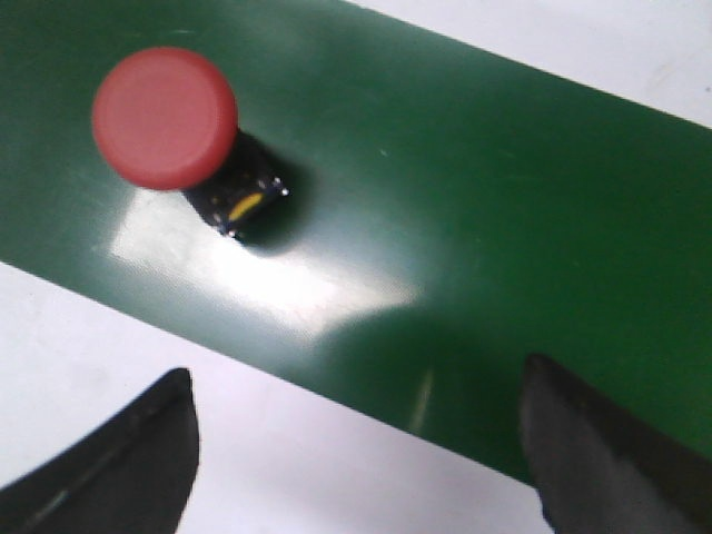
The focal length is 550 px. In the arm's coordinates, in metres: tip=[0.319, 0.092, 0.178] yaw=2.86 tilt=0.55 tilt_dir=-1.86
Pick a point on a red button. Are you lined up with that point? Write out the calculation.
Red button: at (168, 124)
Spot straight below the gripper: (365, 385)
Error right in the picture ≈ -0.047 m
Error up in the picture ≈ 0.068 m
Picture right, in the arm's axes = (cos(yaw), sin(yaw)) = (cos(2.86), sin(2.86)) = (-0.961, 0.278)
Picture up, in the arm's axes = (-sin(yaw), cos(yaw)) = (-0.278, -0.961)
Move = error right × picture right + error up × picture up = -0.047 × (-0.961, 0.278) + 0.068 × (-0.278, -0.961) = (0.026, -0.078) m
Goal = tip + move = (0.319, 0.092) + (0.026, -0.078) = (0.345, 0.014) m
Length of the move = √(0.026² + (-0.078)²) = 0.082 m
Lined up (within 0.02 m)? 0.082 ≥ 0.02, so no
